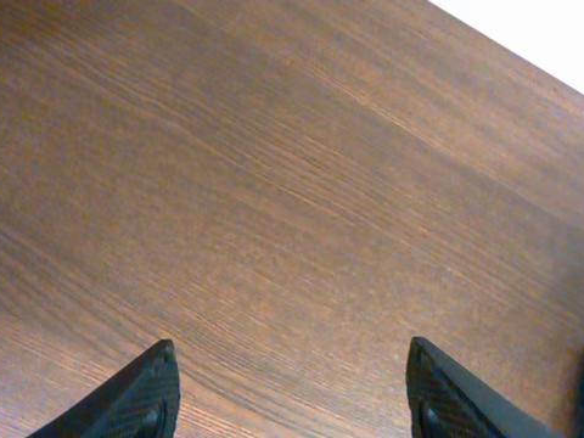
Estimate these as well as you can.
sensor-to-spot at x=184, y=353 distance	28.5 cm
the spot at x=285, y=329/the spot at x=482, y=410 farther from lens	The spot at x=285, y=329
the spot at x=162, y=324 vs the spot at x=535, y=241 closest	The spot at x=162, y=324
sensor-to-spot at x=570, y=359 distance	35.1 cm
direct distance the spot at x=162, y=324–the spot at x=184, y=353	2.6 cm
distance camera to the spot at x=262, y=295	30.5 cm
